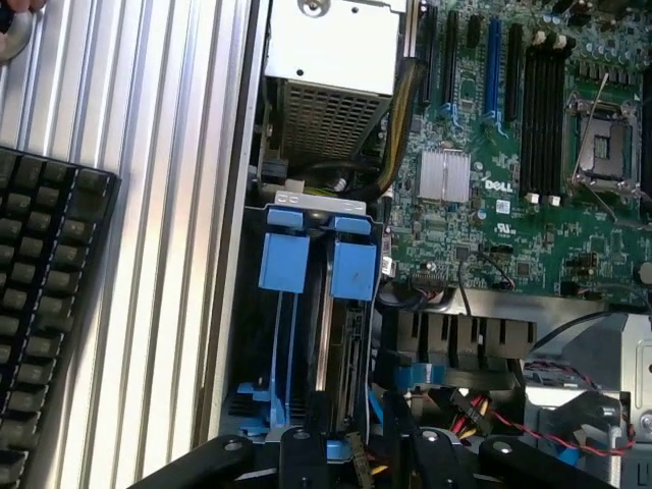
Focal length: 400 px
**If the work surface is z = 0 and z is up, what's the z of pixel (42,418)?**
Its height is 25 millimeters.

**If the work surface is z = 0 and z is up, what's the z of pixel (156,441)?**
It's 0 millimeters up.

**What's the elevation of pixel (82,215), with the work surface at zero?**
It's 28 millimeters up.

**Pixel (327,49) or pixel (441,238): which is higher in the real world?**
It's pixel (327,49).

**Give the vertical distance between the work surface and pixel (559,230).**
Its height is 36 millimeters.

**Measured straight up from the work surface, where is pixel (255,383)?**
Its height is 125 millimeters.

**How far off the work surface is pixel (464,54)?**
Its height is 31 millimeters.

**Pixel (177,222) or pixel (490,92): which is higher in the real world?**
It's pixel (490,92).

